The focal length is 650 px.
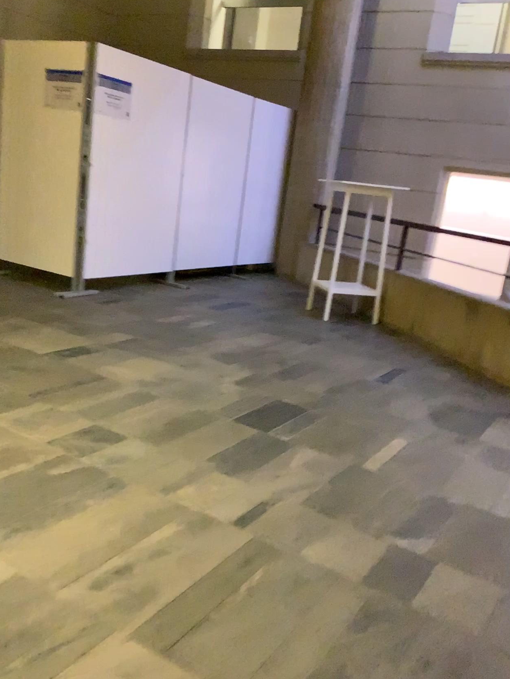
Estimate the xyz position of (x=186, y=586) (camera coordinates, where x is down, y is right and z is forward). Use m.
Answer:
(0.68, -0.19, 1.79)

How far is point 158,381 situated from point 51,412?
724 millimetres

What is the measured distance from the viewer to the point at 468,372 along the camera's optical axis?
14.9 feet

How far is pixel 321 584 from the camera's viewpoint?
1.89 m

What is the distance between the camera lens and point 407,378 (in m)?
4.13

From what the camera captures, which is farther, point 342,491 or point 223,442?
point 223,442

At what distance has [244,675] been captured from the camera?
4.90ft

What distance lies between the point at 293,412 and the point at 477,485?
0.96 metres

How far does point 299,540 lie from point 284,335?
2813 millimetres

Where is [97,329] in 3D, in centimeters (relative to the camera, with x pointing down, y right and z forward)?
(-7, -105, 431)

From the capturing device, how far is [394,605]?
184 centimetres

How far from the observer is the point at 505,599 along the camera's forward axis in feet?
6.39

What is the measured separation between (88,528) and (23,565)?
0.25 metres

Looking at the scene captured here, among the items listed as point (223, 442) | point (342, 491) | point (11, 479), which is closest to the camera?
point (11, 479)

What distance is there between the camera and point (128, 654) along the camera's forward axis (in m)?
1.51

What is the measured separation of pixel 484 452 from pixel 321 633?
1706mm

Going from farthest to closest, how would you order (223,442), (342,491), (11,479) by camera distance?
(223,442) → (342,491) → (11,479)

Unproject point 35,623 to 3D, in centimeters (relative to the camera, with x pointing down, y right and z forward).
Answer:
(69, -53, 157)

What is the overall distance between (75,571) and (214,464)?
861 millimetres

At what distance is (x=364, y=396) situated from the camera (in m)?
3.66

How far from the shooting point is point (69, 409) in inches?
114
